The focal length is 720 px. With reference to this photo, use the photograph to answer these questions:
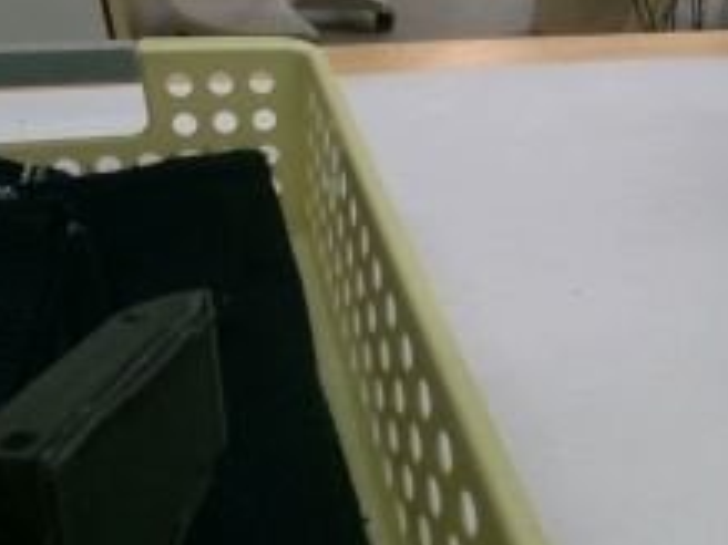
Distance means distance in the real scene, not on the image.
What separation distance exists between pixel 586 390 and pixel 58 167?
0.214 m

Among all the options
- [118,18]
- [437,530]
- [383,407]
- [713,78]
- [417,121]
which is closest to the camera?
[437,530]

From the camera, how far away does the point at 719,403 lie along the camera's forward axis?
0.249 meters

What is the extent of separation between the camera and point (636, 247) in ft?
1.054

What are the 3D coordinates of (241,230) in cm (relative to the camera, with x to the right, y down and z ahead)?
(-4.4, -1.5, 27.0)

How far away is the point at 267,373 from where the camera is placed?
222mm

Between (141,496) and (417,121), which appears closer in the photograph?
(141,496)

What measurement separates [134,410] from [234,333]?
0.159 meters

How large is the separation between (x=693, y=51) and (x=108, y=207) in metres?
0.486

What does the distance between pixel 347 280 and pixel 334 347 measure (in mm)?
38

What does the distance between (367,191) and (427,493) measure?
0.272ft

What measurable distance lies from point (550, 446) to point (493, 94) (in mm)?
266

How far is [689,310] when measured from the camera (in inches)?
11.34

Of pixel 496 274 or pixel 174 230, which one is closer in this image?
pixel 174 230

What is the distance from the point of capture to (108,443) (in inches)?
2.81

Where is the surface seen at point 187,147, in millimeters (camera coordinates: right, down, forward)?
(-68, -49, 293)

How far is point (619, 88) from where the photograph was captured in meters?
0.452

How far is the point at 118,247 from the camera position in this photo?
25.9 cm

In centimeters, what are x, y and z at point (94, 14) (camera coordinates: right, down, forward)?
(-47.2, -45.8, 134.6)

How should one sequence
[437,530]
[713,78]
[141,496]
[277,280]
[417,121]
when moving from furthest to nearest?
[713,78] > [417,121] > [277,280] > [437,530] > [141,496]

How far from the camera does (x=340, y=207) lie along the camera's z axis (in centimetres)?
23.8

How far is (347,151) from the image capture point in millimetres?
222

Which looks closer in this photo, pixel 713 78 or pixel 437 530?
pixel 437 530
